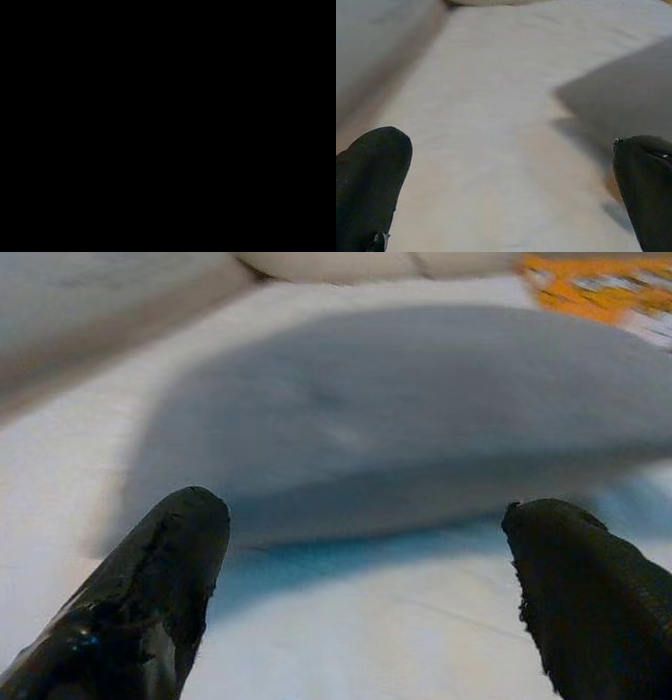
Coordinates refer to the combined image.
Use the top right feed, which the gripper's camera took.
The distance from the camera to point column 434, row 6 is 952 mm.
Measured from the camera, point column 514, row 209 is 388 mm away.
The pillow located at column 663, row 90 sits 347 mm from the camera.
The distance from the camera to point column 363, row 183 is 69 mm.
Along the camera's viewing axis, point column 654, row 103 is 344 mm out.
